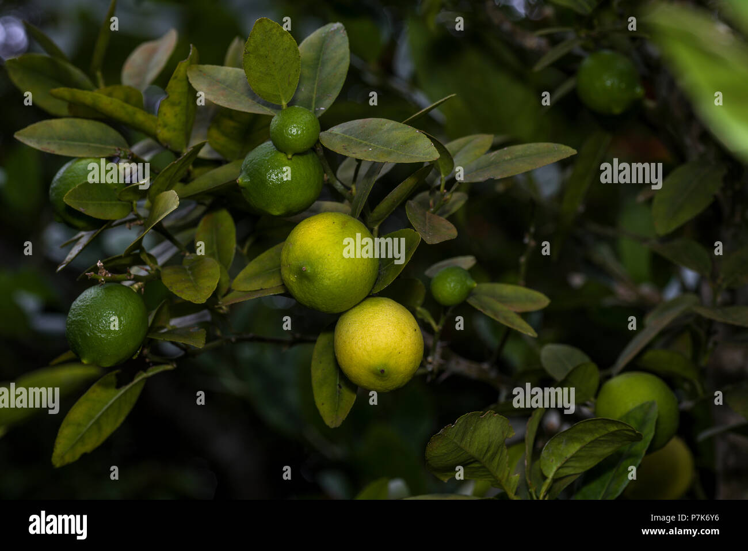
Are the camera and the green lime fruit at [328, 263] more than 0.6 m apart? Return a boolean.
False
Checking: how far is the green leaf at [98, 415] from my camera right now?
Approximately 0.456 m.
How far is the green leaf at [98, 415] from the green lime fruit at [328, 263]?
Approximately 0.157 m.
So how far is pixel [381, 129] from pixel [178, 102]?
Approximately 0.116 m.
